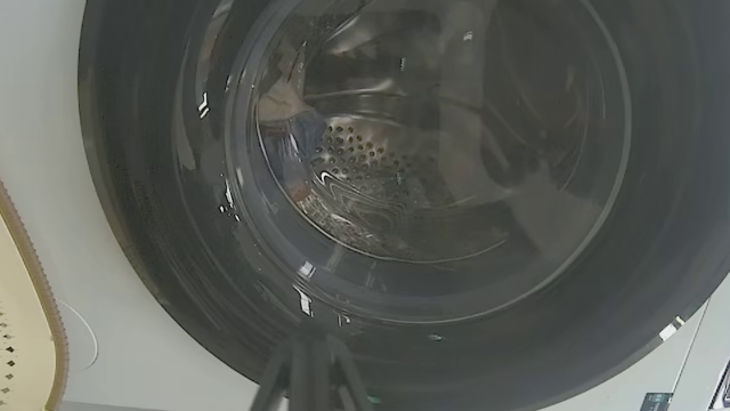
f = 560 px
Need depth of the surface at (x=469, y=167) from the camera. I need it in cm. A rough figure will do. 46 centimeters
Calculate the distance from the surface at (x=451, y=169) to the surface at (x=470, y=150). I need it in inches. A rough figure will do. 1 inch
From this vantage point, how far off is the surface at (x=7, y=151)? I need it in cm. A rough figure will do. 45 centimeters
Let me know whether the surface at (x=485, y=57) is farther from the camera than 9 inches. yes
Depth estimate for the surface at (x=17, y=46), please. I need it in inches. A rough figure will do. 16 inches
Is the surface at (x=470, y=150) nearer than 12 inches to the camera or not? no
